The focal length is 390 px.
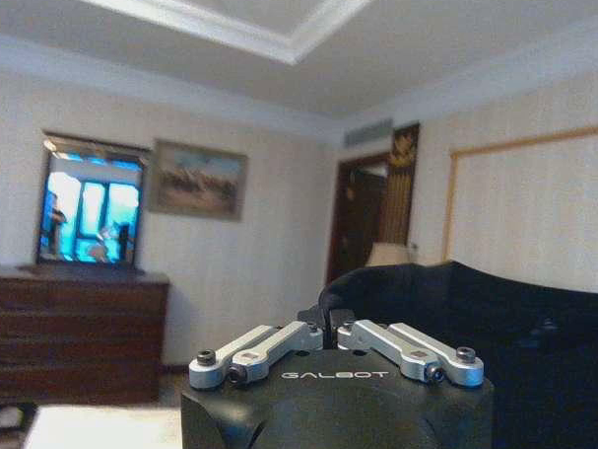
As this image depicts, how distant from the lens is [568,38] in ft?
6.355

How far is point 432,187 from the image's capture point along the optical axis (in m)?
2.700

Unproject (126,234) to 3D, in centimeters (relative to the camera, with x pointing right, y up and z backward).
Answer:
(-138.2, -7.9, -311.6)

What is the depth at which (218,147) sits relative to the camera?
11.265 feet

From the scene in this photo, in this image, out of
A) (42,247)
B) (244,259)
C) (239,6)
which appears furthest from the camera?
(244,259)

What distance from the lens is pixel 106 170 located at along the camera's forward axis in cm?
303.2

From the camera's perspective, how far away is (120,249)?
10.179 ft

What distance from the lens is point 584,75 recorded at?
6.165 ft

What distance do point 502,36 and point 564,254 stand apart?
117.9cm

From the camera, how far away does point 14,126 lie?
279.5 centimetres

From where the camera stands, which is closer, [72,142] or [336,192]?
[72,142]

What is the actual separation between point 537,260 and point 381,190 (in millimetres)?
1560

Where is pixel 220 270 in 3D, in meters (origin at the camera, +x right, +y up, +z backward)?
(-0.704, -0.414, -3.479)

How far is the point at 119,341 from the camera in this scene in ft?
8.819

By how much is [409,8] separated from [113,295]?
2.509 meters

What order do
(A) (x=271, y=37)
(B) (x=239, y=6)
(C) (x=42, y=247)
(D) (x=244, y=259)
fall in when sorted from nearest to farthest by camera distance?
(B) (x=239, y=6), (A) (x=271, y=37), (C) (x=42, y=247), (D) (x=244, y=259)

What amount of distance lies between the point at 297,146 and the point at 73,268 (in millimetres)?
2162

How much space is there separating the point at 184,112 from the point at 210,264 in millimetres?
1332

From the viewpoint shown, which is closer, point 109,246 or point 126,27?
point 126,27

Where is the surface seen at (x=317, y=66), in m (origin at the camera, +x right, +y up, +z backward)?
(0.130, 1.092, -2.688)

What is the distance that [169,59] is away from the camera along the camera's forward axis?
9.284ft

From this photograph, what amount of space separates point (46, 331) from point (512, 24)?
3248mm

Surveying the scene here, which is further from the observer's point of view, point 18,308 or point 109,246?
point 109,246
